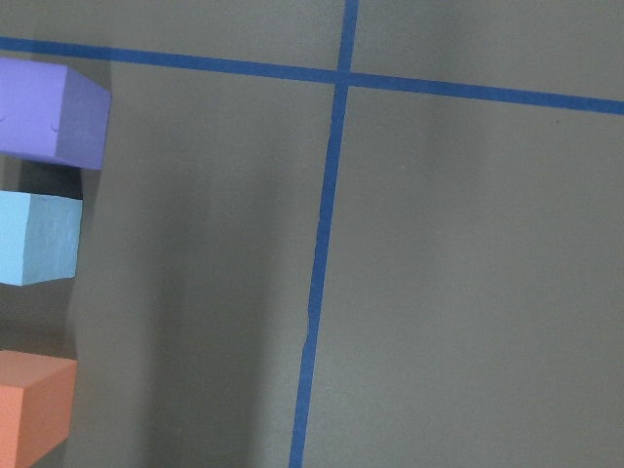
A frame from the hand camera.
Q: depth from camera for point (216, 359)
(in inches) Number only.
A: 14
Q: what's the real distance point (57, 169) to point (138, 110)
(in inches) Number only.
A: 3
Q: Give me the depth of point (173, 125). (in inches) Number only.
A: 14
Q: Which is farther from the spot the photo was taken from, point (580, 89) or point (17, 246)?
A: point (580, 89)
Q: How far does point (138, 110) lie from the point of view of this shot? (in inches) Number only.
A: 14
Q: Camera distance of point (282, 202)? (in inches) Number only.
A: 14
Q: From this vantage point, how far off is point (57, 169)? (in inches) Number only.
A: 14
